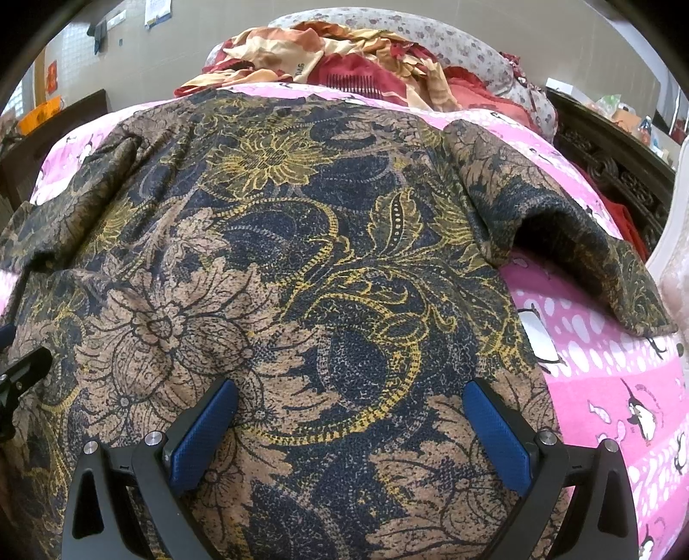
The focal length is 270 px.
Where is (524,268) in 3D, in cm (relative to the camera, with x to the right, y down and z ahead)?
(12.4, -2.5, 15.4)

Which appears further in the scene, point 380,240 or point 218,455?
point 380,240

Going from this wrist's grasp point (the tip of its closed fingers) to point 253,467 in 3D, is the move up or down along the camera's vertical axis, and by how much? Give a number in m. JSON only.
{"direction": "down", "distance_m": 0.023}

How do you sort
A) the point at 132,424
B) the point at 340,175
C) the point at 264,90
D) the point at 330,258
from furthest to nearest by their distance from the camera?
the point at 264,90
the point at 340,175
the point at 330,258
the point at 132,424

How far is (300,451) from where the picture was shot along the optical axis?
8.5cm

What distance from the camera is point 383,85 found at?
497 mm

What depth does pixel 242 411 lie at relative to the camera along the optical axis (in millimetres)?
94

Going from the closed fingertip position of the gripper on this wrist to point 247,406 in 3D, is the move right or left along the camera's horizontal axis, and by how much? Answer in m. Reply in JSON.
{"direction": "left", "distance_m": 0.040}

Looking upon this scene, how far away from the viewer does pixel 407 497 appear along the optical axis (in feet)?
0.242

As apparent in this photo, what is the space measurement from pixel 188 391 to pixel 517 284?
0.192 metres

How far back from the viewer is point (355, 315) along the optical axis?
4.77 inches

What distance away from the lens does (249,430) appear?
8.9 cm

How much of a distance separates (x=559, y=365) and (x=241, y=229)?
202 millimetres

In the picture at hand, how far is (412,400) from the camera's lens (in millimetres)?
98

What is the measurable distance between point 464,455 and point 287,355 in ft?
0.271

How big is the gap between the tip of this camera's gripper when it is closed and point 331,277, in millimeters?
51

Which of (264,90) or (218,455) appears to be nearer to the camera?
(218,455)

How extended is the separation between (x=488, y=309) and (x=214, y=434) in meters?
0.135

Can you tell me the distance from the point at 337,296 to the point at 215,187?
120mm

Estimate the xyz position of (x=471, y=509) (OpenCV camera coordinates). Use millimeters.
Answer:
(46, 75, 68)

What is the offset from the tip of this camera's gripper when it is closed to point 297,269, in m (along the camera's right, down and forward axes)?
(-0.026, -0.054, 0.004)

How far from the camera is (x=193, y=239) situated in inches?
5.30

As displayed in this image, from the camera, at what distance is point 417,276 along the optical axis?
136 millimetres

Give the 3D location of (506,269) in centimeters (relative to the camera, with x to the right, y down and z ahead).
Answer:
(10.6, -2.3, 15.3)

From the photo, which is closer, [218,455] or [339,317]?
[218,455]

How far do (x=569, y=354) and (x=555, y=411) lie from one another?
0.059 m

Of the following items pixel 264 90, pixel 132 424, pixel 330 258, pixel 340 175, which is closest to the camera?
pixel 132 424
